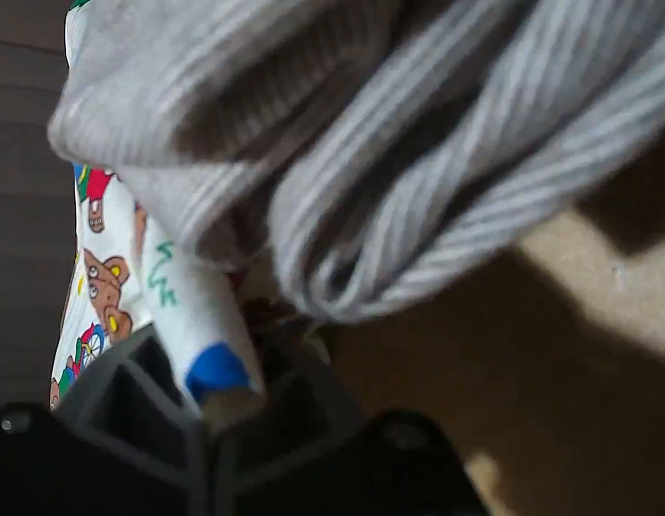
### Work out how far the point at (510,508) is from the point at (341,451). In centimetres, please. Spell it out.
four centimetres

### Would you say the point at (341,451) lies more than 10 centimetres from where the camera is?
no

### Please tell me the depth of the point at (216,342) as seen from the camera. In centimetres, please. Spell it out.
nine centimetres

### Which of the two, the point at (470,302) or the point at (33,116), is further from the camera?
the point at (33,116)

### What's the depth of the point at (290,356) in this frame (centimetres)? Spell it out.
ten centimetres

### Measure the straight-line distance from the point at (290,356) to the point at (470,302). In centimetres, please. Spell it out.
four centimetres

